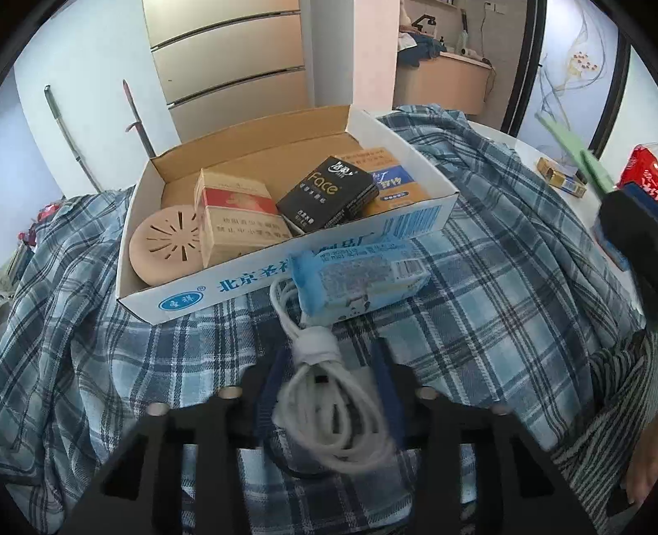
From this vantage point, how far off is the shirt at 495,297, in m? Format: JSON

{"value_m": 0.154}

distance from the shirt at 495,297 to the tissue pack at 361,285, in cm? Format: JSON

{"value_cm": 10.7}

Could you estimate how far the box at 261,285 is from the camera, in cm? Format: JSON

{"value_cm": 15.7}

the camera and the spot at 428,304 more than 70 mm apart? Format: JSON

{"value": true}

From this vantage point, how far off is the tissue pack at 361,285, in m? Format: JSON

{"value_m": 0.125}

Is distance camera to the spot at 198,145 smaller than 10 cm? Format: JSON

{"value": false}

